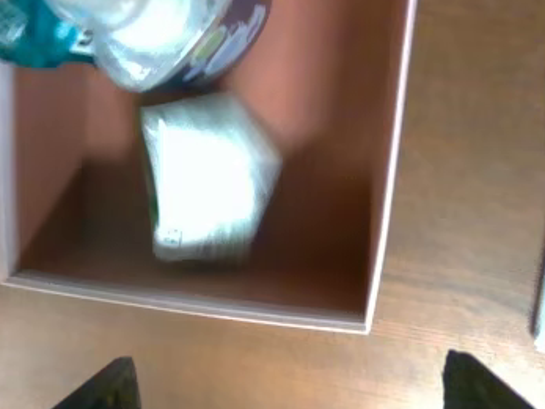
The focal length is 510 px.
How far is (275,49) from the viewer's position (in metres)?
0.314

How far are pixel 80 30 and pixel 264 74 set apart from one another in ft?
0.427

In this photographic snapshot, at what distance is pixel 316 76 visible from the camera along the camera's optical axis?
314mm

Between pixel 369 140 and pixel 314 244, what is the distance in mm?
75

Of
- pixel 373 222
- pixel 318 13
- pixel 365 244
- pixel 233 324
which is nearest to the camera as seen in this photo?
pixel 373 222

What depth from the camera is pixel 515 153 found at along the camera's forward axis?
0.308 metres

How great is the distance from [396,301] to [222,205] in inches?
5.17

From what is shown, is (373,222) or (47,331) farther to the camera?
(47,331)

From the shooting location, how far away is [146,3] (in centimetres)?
18.5

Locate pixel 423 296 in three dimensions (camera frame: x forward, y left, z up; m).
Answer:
(0.335, -0.099, -0.060)

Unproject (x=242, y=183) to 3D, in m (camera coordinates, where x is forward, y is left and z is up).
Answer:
(0.318, 0.018, 0.013)

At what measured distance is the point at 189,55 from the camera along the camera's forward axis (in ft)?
0.721

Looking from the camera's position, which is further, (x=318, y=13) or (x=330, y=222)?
(x=330, y=222)

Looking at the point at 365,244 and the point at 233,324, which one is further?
the point at 233,324

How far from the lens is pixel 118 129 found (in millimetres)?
335

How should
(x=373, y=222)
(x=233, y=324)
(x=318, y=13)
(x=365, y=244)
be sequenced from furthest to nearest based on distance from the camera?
(x=233, y=324), (x=365, y=244), (x=318, y=13), (x=373, y=222)

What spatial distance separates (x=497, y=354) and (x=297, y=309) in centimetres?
16.3

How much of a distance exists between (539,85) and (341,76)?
11.7cm

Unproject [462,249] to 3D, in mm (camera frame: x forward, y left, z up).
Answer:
(325, -122, -29)

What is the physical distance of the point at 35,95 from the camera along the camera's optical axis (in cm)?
27.7

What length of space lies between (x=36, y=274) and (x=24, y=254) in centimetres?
1.4

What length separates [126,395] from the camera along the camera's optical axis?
0.295 feet

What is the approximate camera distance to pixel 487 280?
12.87 inches
